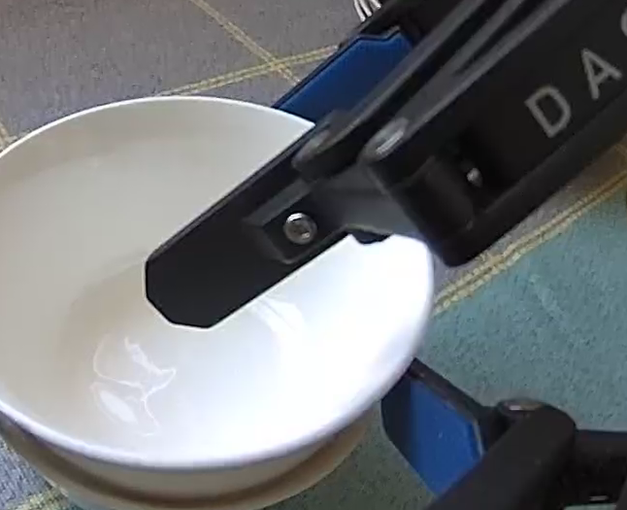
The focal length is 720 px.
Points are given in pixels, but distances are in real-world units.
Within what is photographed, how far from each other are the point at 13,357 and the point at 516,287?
0.674 ft

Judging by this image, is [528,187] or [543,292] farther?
[543,292]

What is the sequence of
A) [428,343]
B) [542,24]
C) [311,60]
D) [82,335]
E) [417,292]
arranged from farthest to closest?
[311,60] > [428,343] > [82,335] > [417,292] > [542,24]

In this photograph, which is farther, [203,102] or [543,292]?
[543,292]

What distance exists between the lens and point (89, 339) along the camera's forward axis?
17.7cm

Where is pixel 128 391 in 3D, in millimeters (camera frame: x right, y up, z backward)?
(-44, -34, -171)

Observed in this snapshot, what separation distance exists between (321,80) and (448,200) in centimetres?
10.8

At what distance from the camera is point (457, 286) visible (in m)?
0.28

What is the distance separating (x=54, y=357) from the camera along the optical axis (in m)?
0.17

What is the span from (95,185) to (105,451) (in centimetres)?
9.2

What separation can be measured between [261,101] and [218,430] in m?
0.21

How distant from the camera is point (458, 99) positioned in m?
0.08

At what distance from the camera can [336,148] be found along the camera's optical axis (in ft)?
0.35

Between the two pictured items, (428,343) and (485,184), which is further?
(428,343)

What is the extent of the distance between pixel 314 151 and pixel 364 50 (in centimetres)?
8.5

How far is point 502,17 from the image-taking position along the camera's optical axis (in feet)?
0.31

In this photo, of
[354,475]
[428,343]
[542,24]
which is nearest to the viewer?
[542,24]

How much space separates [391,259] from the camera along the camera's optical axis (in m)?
0.17

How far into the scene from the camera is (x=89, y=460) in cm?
11.6

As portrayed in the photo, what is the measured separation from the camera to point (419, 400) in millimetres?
131

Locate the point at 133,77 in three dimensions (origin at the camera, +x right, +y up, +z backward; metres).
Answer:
(-0.086, 0.086, -0.337)

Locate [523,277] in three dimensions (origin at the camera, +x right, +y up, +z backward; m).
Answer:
(0.088, -0.010, -0.296)

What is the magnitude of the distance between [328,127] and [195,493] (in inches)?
2.63
